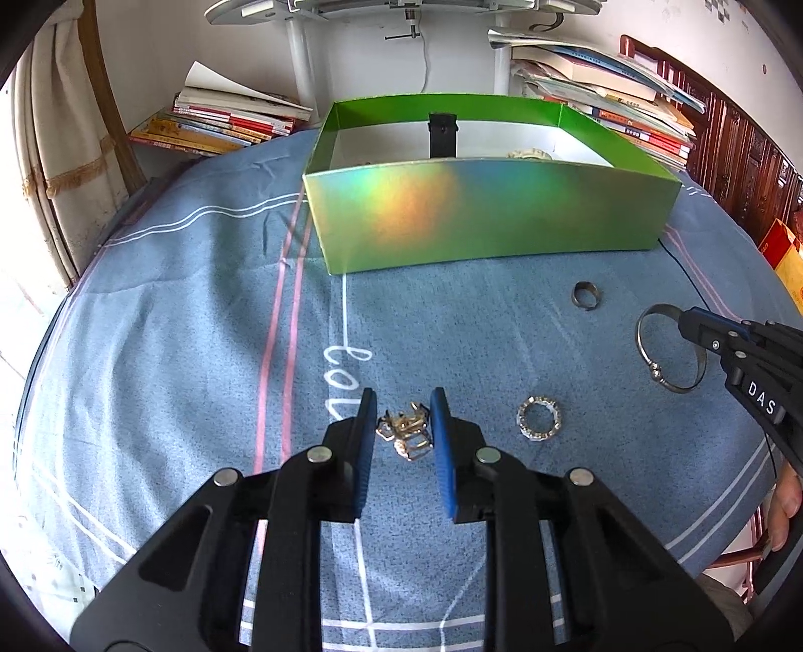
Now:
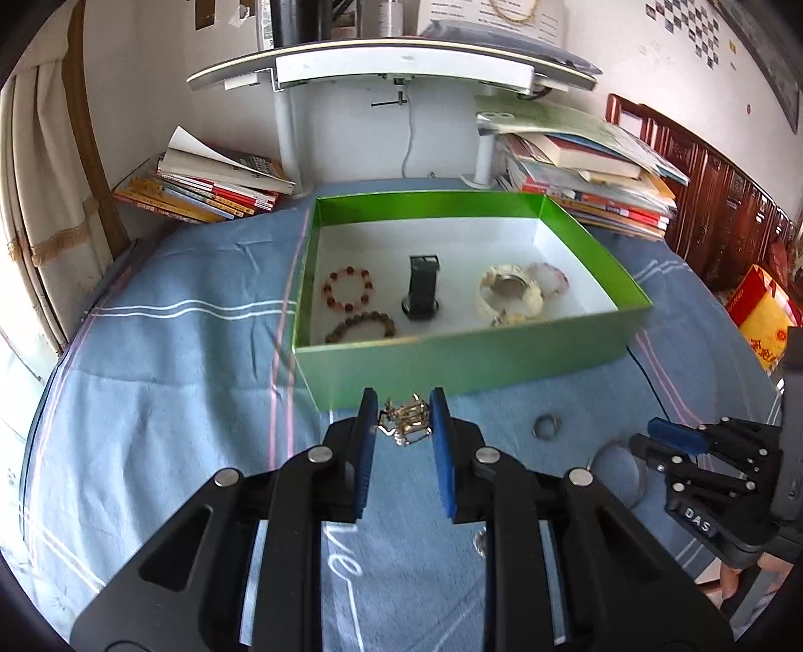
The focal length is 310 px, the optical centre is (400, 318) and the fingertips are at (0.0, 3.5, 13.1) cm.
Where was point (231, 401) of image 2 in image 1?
[236, 278]
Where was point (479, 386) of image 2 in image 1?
[509, 253]
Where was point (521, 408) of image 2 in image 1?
[557, 277]
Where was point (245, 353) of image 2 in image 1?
[256, 238]
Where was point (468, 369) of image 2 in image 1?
[496, 234]
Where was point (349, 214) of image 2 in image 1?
[367, 116]
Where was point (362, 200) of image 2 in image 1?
[379, 102]
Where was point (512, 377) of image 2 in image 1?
[543, 248]
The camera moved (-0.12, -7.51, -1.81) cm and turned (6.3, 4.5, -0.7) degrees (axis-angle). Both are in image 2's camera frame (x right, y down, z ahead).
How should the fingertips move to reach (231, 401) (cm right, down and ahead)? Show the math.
Same point in image 1: (236, 278)
Lens distortion: too large to triangulate
Depth by eye: about 21.5 cm
Right of the camera: about -13.6 cm
Down from the camera: about 6.7 cm
From the fingertips = (right, down, depth) - fingertips = (-13.6, 6.7, 21.5) - (0.0, 3.5, 13.1) = (-13.6, 3.2, 8.4) cm
Between the fingers? no
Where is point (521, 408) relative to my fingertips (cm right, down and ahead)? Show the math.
Same point in image 1: (557, 277)
Lens distortion: too large to triangulate
Depth by eye: about 21.8 cm
Right of the camera: about 9.3 cm
Down from the camera: about 6.9 cm
From the fingertips = (right, down, depth) - fingertips = (9.3, 6.9, 21.8) - (0.0, 3.5, 13.1) = (9.3, 3.4, 8.7) cm
Between the fingers? no
